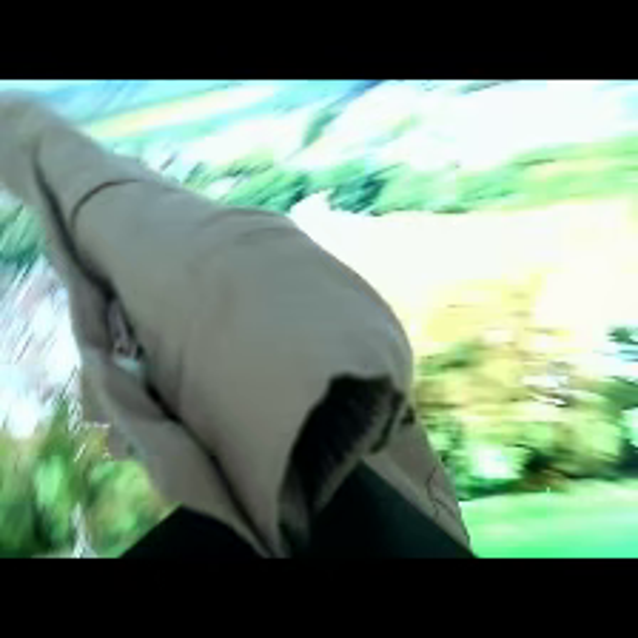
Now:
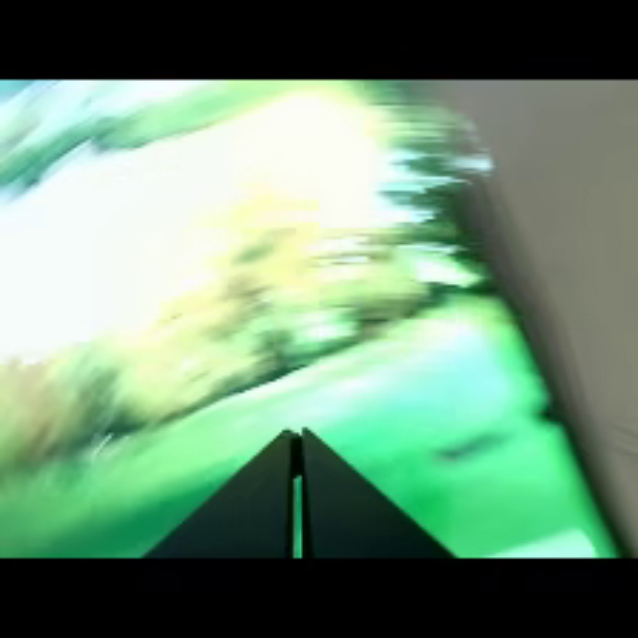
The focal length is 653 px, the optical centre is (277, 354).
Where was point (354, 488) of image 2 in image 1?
on the gripper
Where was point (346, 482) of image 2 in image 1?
on the gripper
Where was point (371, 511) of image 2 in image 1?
on the gripper
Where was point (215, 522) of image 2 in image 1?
on the gripper
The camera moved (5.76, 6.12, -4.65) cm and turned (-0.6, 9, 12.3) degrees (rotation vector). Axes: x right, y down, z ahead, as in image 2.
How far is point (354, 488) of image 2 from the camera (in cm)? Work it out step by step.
Match in image 1: it moves with the camera, so can't triangulate
Depth by eye ≈ 15.3 cm
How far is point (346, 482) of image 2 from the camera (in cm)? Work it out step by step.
Match in image 1: it moves with the camera, so can't triangulate
Depth by eye ≈ 15.5 cm
